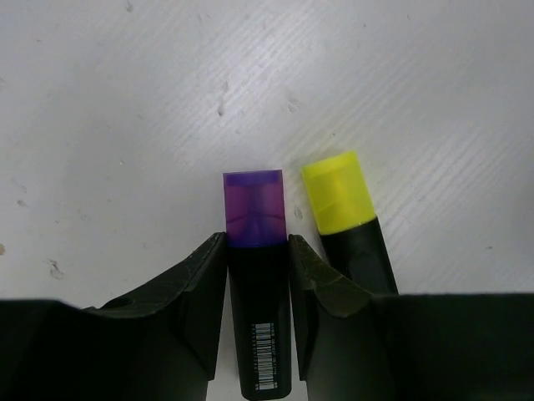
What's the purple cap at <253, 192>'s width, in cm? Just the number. 2.6
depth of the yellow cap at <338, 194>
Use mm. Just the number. 140
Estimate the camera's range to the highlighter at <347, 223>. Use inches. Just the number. 5.6
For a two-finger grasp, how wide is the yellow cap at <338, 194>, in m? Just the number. 0.025
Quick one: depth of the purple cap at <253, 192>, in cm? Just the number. 13.6
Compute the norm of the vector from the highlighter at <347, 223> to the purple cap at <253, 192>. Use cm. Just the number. 4.3
